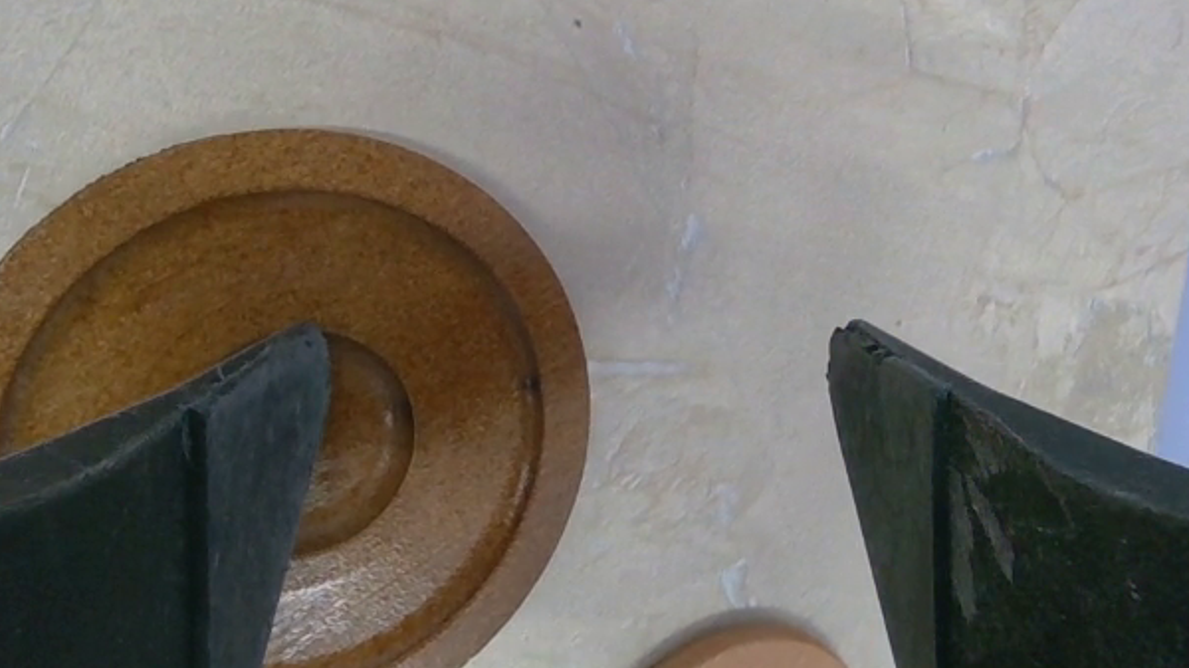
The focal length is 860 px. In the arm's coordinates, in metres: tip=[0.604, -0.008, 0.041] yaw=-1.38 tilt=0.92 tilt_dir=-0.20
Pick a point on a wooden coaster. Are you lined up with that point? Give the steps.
Wooden coaster: pixel (268, 230)
Going straight down, the gripper lands at: (524, 320)
Error right in the image: about -0.047 m
Error up in the image: about 0.019 m
Image right, in the arm's axes = (cos(yaw), sin(yaw)) = (cos(-1.38), sin(-1.38)) = (0.190, -0.982)
Image up, in the arm's axes = (-sin(yaw), cos(yaw)) = (0.982, 0.190)
Move = error right * image right + error up * image up = -0.047 * (0.190, -0.982) + 0.019 * (0.982, 0.190) = (0.010, 0.050) m
New position = tip + move = (0.604, -0.008) + (0.010, 0.050) = (0.614, 0.042) m
Distance to move = sqrt(0.010^2 + 0.050^2) = 0.051 m
Lined up (within 0.02 m)? 0.051 >= 0.02, so no
